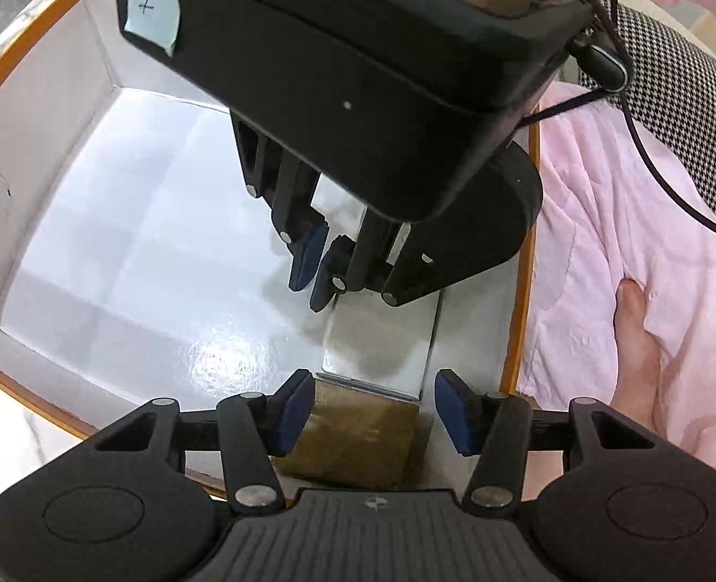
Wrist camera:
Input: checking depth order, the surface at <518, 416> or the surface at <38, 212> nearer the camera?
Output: surface at <518, 416>
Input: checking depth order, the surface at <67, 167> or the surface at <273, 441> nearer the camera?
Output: surface at <273, 441>
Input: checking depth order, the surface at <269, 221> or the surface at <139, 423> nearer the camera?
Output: surface at <139, 423>
